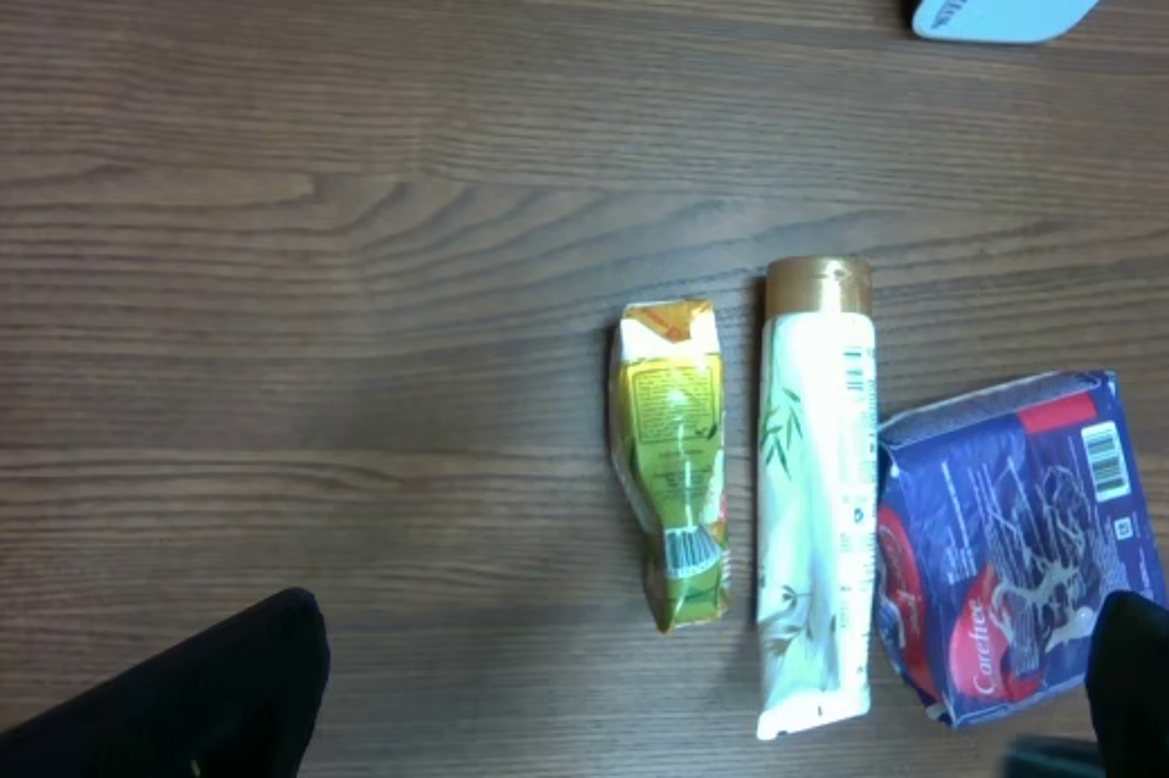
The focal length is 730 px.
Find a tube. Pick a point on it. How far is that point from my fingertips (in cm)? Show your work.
Where the fingertips would meet: at (687, 634), depth: about 9.5 cm
Tube: at (819, 342), depth: about 30.8 cm
Ahead = object depth - fingertip depth = 30.8 - 9.5 = 21.3 cm
Right of the fingertips: about 5.3 cm
Down from the fingertips: about -4.8 cm
Distance = sqrt(ahead^2 + right^2 + down^2) = sqrt(21.3^2 + 5.3^2 + (-4.8)^2) = 22.5 cm
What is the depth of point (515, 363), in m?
0.336
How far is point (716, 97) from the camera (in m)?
0.358
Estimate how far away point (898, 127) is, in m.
0.372
